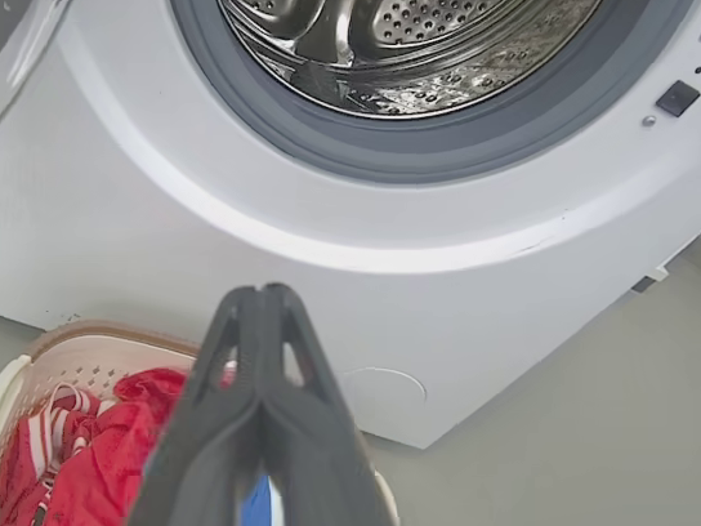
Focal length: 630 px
Query: How much more distant than the spot at (146, 92) is the spot at (477, 302)? Give it in centimeters. Number only.
Result: 13.4
Query: Say the depth of the spot at (432, 379). Give it in centimeters. Number only.
Result: 65.8
Query: Is the camera more than 30 cm away from the spot at (241, 224)?
Result: Yep
Query: What distance is the spot at (71, 414) from the camera at? Give it in centimeters. Number only.
Result: 50.4
Query: How far off is the spot at (232, 209) from whoever took this picture? Give it in centimeters. Number only.
Result: 51.7
Query: Tell me the distance from the viewpoint to the spot at (463, 272). Give it in centimeters. Number only.
Result: 55.3
